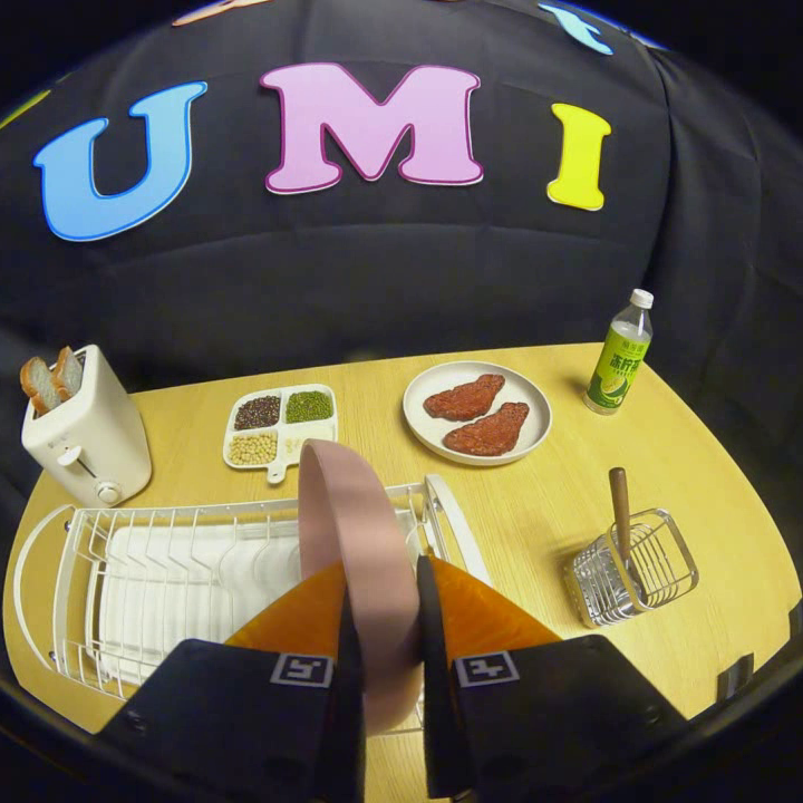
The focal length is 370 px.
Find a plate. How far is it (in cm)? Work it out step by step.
Position in the image: (462, 371)
Edges: (405, 413), (551, 413)
Size in the image = 551 - 405 = 146 px
Physical size ≈ 20.1 cm
Depth = focal length · physical size / size in the image = 370 · 20.1 / 146 = 50.9 cm
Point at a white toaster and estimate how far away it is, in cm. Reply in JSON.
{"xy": [86, 438], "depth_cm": 29.3}
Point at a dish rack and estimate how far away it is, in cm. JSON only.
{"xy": [170, 570], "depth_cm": 30.3}
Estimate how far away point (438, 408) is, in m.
0.484
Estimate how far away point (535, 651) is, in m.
0.066
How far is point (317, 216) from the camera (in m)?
0.453
